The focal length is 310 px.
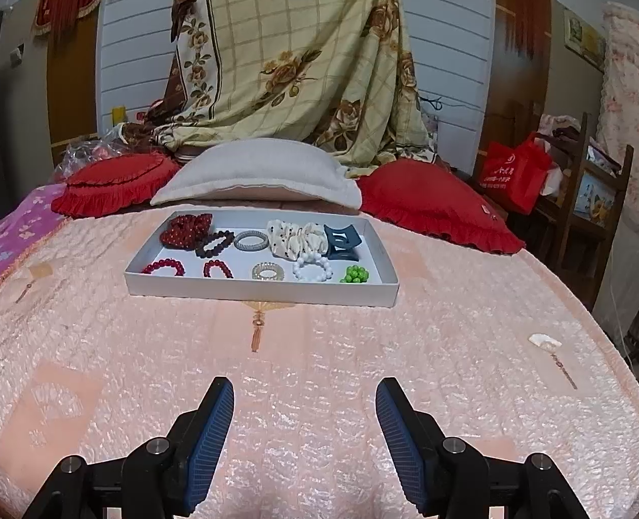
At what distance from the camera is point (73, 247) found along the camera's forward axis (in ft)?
1.425

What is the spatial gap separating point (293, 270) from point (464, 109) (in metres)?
1.251

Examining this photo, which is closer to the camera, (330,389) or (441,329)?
(330,389)

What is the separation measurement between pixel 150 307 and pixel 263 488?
24.4 cm

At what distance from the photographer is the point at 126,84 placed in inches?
41.34

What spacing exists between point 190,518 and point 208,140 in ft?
3.379

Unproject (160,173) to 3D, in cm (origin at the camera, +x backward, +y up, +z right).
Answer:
(-61.7, 20.4, -34.7)

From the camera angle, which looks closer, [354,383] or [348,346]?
[354,383]

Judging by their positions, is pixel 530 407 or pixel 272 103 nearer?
pixel 530 407

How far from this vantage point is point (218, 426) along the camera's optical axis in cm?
8.8

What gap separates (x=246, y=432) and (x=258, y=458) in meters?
0.025

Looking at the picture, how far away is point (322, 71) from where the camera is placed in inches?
37.15

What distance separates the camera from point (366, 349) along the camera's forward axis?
0.304 meters

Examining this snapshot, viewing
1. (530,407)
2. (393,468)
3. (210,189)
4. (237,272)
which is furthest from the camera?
(210,189)

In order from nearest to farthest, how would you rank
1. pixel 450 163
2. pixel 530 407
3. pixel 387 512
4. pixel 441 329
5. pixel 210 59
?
pixel 387 512 < pixel 530 407 < pixel 441 329 < pixel 210 59 < pixel 450 163

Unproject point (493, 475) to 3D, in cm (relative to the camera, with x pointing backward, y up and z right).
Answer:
(-5.9, -5.5, 4.8)

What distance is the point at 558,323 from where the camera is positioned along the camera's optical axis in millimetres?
379

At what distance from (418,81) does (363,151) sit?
0.440 metres

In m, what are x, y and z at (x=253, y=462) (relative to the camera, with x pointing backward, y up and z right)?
(-0.186, -0.144, -0.046)

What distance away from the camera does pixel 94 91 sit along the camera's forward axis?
1024 millimetres

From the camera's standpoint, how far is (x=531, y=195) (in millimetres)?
999

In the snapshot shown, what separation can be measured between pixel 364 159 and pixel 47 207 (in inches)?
42.10

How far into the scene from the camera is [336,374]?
0.888 feet
